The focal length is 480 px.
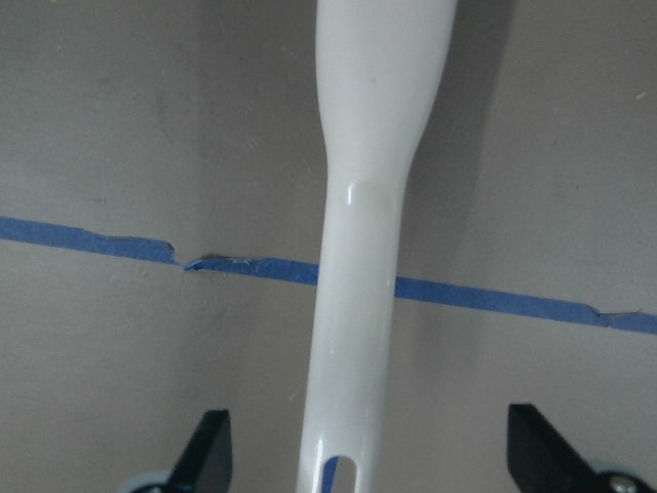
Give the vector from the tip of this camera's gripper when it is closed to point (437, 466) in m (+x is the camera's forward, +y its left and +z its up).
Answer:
(0.083, -0.043, -0.054)

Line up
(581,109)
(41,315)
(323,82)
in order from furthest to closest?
(41,315)
(581,109)
(323,82)

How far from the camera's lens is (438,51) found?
13.9 centimetres

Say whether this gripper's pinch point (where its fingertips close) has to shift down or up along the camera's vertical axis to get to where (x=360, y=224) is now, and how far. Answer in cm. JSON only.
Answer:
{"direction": "up", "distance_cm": 6.5}

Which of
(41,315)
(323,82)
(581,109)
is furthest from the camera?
(41,315)

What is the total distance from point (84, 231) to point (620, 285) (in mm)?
233

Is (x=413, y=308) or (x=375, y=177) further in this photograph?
(x=413, y=308)

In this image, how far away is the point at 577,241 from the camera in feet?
0.669

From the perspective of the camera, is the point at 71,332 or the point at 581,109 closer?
the point at 581,109

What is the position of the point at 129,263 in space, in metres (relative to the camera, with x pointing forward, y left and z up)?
(0.204, 0.086, -0.006)

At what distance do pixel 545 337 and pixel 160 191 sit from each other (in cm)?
18.2

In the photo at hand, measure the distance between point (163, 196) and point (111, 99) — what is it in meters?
0.041

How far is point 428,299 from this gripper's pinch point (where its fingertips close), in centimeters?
7.0

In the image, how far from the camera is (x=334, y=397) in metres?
0.149

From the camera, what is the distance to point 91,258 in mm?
203

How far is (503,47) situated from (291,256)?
0.381 feet

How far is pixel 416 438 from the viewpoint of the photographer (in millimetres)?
237

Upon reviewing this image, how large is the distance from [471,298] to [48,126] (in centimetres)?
18.8

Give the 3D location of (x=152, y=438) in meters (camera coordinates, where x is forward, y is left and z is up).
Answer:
(0.235, 0.088, -0.094)

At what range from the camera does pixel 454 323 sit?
0.709 ft

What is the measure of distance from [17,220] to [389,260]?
15.7cm

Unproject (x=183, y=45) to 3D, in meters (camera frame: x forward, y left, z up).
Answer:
(0.176, 0.054, 0.075)

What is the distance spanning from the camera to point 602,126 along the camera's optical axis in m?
0.188

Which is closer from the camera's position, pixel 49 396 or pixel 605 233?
pixel 605 233

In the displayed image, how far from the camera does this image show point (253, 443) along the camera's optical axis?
0.237 metres

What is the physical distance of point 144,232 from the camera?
0.656 feet

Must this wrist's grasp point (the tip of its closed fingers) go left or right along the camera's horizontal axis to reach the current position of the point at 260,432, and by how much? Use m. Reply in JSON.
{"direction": "left", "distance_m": 0.047}
